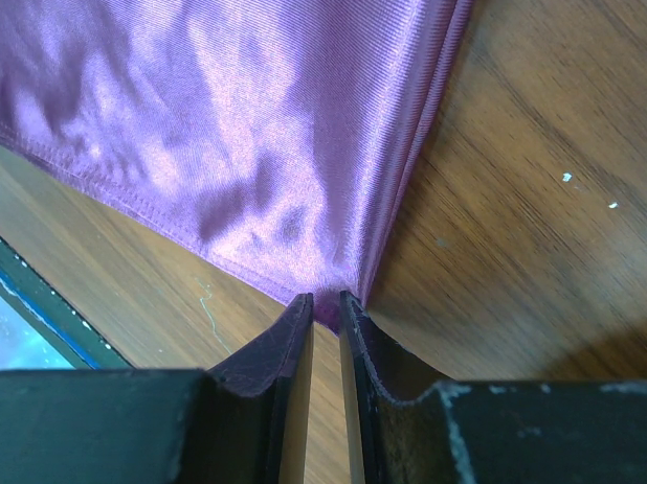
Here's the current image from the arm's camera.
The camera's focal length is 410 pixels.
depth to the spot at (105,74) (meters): 0.154
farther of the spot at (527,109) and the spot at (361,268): spot at (361,268)
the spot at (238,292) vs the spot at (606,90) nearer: spot at (606,90)
